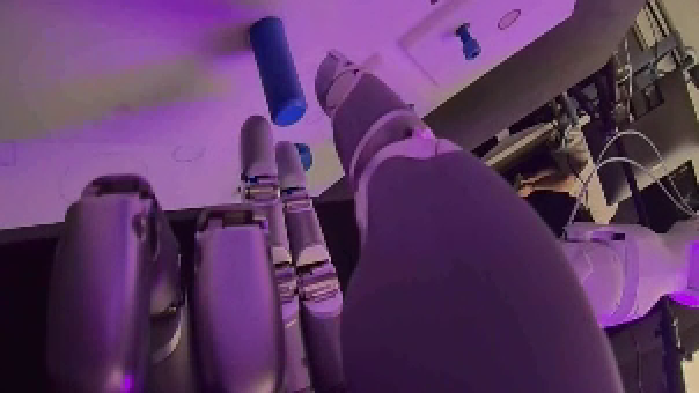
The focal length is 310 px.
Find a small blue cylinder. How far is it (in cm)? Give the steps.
Position in the image: (281, 84)
Edges: (264, 20), (291, 123)
Span in pixels = sqrt((291 - 264)**2 + (123 - 20)**2) = 106 px
Physical span ~ 4.6 cm
Distance = focal length * physical span / span in pixels = 310 * 4.6 / 106 = 13.5 cm
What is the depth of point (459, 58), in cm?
26.1
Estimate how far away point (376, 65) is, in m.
0.220
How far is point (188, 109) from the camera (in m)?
0.165
